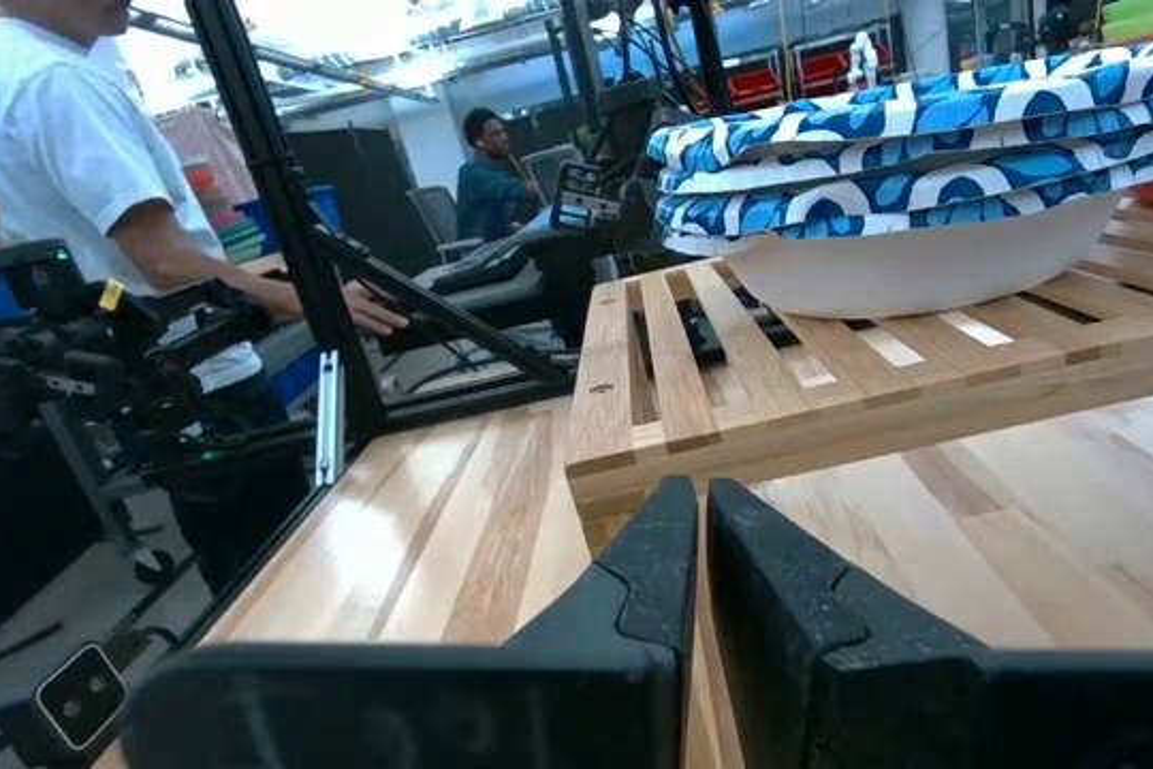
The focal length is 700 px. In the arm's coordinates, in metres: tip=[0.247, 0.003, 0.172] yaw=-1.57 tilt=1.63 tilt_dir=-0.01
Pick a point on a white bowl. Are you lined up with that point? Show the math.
White bowl: at (942, 268)
Going straight down, the gripper lands: below the image
Error right in the image ≈ 0.085 m
Error up in the image ≈ 0.115 m
Image right, in the arm's axes = (cos(yaw), sin(yaw)) = (cos(-1.57), sin(-1.57)) = (0.001, -1.000)
Image up, in the arm's axes = (-sin(yaw), cos(yaw)) = (1.000, 0.001)
Move = error right * image right + error up * image up = 0.085 * (0.001, -1.000) + 0.115 * (1.000, 0.001) = (0.115, -0.085) m
New position = tip + move = (0.247, 0.003) + (0.115, -0.085) = (0.362, -0.082) m
Length of the move = sqrt(0.115^2 + (-0.085)^2) = 0.143 m
Lined up (within 0.02 m)? 0.143 >= 0.02, so no
